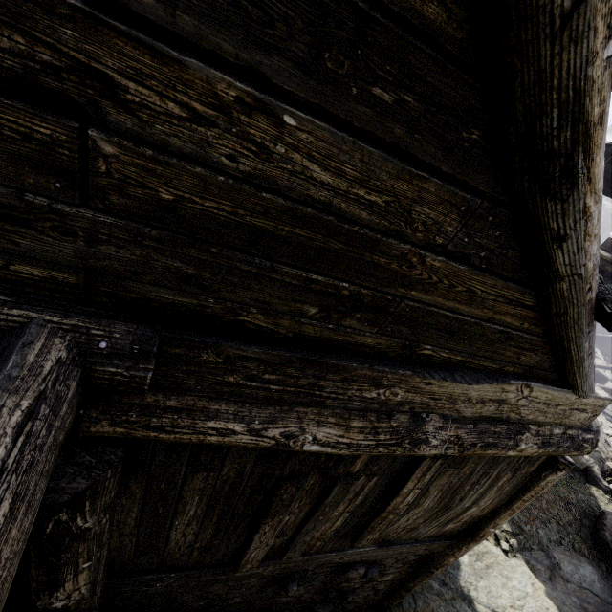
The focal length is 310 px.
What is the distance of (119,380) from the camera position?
149cm

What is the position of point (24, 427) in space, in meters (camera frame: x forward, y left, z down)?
(1.07, 0.99, 0.43)

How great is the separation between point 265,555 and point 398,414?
7.97 feet

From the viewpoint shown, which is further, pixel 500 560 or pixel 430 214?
pixel 500 560

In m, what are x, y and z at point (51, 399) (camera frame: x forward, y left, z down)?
(1.20, 1.00, 0.36)

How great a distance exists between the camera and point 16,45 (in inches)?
32.1

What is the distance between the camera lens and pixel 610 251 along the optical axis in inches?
349

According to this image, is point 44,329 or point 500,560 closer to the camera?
point 44,329

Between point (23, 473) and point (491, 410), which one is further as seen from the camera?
point (491, 410)

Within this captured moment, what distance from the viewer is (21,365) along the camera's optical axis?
1.18 m

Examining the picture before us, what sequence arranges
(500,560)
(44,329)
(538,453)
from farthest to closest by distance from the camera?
1. (500,560)
2. (538,453)
3. (44,329)

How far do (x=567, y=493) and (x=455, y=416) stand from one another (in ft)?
40.1

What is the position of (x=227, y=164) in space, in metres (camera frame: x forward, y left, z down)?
(1.09, 0.28, -0.50)

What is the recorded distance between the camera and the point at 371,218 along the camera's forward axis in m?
1.31

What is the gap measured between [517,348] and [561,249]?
984mm

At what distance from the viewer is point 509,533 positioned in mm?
8391

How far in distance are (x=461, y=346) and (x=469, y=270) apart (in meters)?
0.69

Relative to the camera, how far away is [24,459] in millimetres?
1044

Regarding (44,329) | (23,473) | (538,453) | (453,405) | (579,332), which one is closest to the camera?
(23,473)

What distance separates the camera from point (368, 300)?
1.65 m

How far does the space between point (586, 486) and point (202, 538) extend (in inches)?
566

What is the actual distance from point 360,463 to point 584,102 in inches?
100

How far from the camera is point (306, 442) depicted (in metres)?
2.05
